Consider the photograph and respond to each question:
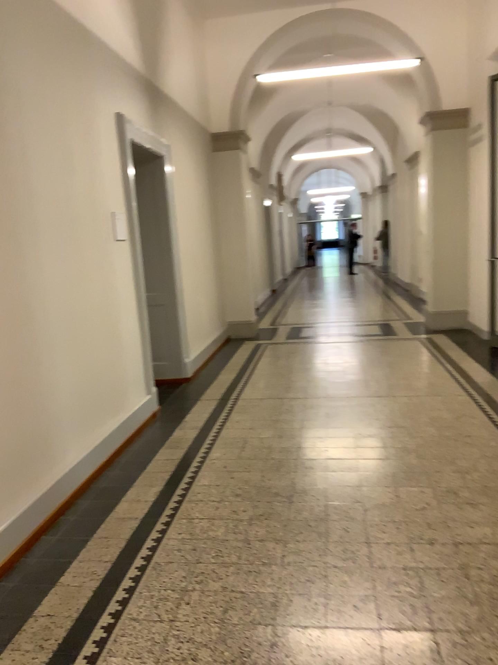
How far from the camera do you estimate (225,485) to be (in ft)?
11.0

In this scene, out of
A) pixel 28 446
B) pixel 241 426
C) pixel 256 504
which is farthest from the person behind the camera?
pixel 241 426

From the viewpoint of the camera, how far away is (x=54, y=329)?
10.7 feet

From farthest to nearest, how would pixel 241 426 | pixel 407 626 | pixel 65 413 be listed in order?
pixel 241 426
pixel 65 413
pixel 407 626

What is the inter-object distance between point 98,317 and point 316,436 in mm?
1785

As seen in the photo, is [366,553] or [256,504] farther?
[256,504]

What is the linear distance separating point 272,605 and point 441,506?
46.6 inches

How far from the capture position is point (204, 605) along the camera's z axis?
7.46 ft

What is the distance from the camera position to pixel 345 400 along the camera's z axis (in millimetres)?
4898

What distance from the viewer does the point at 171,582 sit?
2438 mm

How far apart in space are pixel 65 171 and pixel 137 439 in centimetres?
203

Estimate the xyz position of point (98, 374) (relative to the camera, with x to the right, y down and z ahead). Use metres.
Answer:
(-1.05, 0.30, 3.84)

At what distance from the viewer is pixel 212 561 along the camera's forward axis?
258 centimetres

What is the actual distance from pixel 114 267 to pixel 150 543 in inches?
85.5

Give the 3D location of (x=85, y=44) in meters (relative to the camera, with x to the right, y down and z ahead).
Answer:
(-1.15, -2.00, 3.88)

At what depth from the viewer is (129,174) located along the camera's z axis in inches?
182

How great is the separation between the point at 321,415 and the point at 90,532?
218 centimetres

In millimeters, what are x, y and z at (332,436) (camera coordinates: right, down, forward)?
(599, 772, 4062)

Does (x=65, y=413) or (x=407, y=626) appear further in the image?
(x=65, y=413)

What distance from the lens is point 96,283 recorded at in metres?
3.87

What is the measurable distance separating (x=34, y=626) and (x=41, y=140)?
97.9 inches

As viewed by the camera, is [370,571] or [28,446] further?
[28,446]

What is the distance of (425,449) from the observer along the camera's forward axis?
12.2 feet
